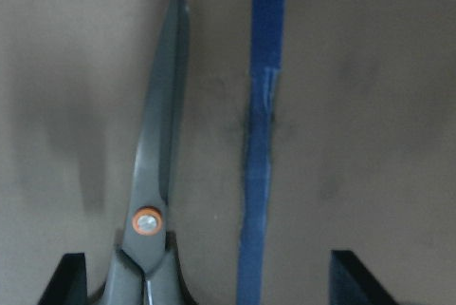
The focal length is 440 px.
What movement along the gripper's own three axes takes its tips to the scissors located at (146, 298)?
23 mm to the left; 21 mm down; 15 mm forward
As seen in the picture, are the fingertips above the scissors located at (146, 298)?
yes
